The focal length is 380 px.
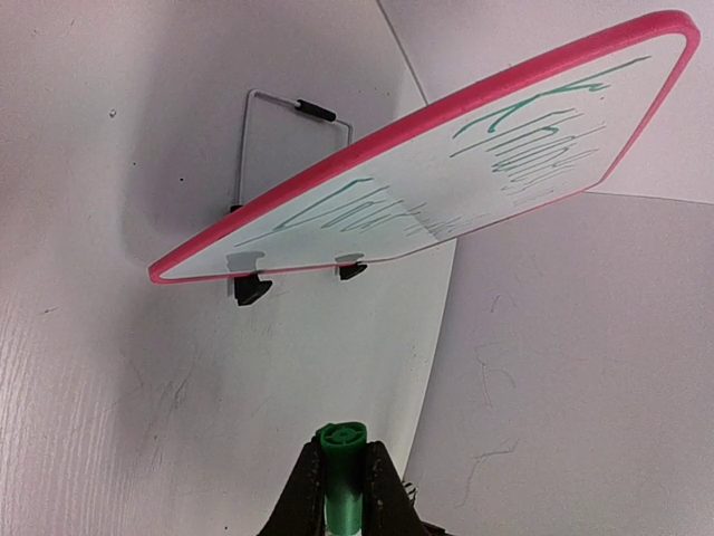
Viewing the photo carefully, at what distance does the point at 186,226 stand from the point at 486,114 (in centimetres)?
20.8

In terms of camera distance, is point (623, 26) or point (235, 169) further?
point (235, 169)

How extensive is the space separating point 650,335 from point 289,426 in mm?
777

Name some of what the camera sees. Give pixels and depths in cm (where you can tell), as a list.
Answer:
- green marker cap (340, 448): 8.3 cm
- wire stand (285, 106)

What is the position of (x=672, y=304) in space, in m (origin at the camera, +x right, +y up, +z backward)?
(0.733, -0.097, -0.637)

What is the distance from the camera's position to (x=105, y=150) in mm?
185

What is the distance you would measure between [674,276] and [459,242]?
1.810 feet

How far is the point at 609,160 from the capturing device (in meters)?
0.23

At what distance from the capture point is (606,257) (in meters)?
0.75

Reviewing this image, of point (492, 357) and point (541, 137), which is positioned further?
point (492, 357)

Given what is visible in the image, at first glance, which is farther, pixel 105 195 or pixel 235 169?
pixel 235 169

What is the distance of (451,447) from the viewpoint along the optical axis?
0.74 meters

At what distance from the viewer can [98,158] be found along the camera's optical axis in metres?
0.18

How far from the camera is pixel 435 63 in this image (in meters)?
0.60

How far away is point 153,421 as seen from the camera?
0.22 metres

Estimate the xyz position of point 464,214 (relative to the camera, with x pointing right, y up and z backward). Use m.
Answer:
(0.093, 0.036, -0.290)

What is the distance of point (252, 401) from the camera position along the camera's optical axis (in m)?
0.32

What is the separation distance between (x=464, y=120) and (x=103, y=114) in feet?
0.64
